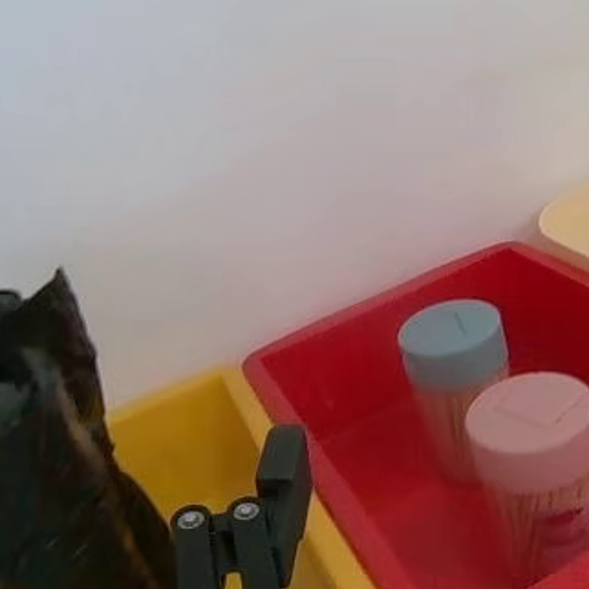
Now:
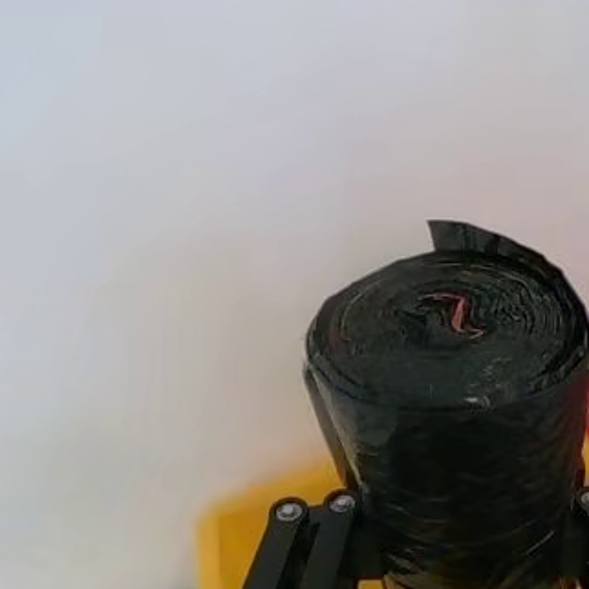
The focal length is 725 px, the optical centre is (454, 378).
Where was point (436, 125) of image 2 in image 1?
[55, 125]
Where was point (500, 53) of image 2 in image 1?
[101, 56]
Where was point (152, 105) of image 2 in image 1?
out of view
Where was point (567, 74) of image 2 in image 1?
[174, 68]
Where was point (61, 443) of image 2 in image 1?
out of view
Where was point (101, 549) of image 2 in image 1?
out of view
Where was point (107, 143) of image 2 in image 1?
out of view
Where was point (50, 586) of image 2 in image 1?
out of view
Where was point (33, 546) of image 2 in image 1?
out of view
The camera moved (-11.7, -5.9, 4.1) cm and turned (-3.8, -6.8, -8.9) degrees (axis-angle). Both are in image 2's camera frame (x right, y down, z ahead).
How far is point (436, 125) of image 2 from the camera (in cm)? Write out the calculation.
In image 1: (55, 125)
Lens distortion: small
Corrected for the turn = (55, 125) rotated by (3.8, 6.8, 8.9) degrees = (197, 34)
Parallax in x = 197 - 436 = -239 px
Pixels from centre = 197 - 454 = -257 px
Depth = (focal length * move right - pixels from centre * move ahead) / parallax = (725 * (-11.7) - (-257) * 4.1) / (-239) = (-8482.5 - (-1053.7)) / (-239) = -7428.8 / (-239) = 31.1 cm
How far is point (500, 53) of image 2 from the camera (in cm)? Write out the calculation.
In image 1: (101, 56)
Lens distortion: small
Corrected for the turn = (101, 56) rotated by (3.8, 6.8, 8.9) degrees = (248, -31)
Parallax in x = 248 - 500 = -252 px
Pixels from centre = 248 - 454 = -206 px
Depth = (focal length * move right - pixels from centre * move ahead) / parallax = (725 * (-11.7) - (-206) * 4.1) / (-252) = (-8482.5 - (-844.6)) / (-252) = -7637.9 / (-252) = 30.3 cm
